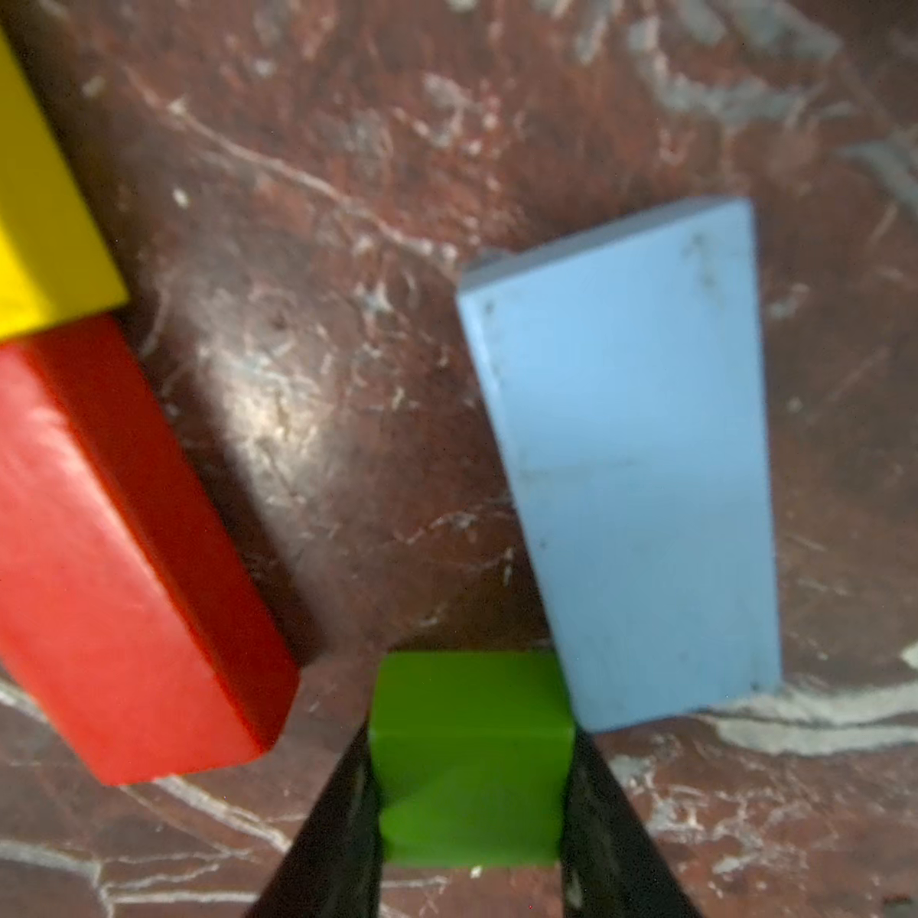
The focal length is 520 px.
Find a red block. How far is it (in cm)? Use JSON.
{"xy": [14, 457], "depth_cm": 5.7}
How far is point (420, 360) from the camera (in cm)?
6.8
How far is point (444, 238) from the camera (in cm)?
6.3
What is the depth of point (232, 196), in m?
0.061
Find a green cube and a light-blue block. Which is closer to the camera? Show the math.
Green cube: at (473, 731), depth ≈ 7.6 cm
Light-blue block: at (610, 323), depth ≈ 5.2 cm
Compare the depths: 5.2 < 7.6
Closer: light-blue block
